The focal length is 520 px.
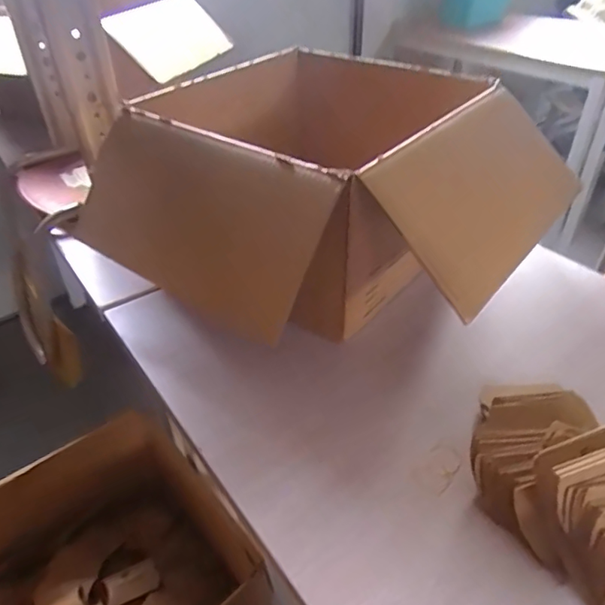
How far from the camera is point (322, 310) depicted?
2.006 feet

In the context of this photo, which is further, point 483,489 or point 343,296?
point 343,296

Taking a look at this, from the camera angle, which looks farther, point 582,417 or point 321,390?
point 321,390

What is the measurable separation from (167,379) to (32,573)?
516 mm

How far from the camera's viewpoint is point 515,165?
0.664m

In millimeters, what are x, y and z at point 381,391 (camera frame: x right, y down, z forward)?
(87, 98, 577)

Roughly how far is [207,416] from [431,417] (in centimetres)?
23.7

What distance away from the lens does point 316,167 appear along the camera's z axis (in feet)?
1.730

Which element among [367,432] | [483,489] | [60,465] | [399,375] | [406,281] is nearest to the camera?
[483,489]

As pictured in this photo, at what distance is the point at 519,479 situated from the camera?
0.451 meters

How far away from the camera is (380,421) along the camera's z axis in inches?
21.59

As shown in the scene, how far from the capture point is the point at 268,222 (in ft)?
2.066

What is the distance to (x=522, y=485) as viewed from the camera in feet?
1.465

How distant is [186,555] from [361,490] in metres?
0.532

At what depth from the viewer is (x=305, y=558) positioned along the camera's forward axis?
437 mm

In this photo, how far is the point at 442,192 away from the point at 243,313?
11.25 inches

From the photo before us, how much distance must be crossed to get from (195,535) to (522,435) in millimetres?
640

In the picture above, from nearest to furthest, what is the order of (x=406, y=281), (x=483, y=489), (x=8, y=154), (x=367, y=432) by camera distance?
(x=483, y=489), (x=367, y=432), (x=406, y=281), (x=8, y=154)

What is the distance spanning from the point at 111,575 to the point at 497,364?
0.688 meters

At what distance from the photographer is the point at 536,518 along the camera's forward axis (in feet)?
1.435

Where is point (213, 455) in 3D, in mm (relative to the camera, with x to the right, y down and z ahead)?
(-90, 155, 525)

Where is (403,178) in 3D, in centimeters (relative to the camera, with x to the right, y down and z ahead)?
(10.9, -13.3, 55.8)
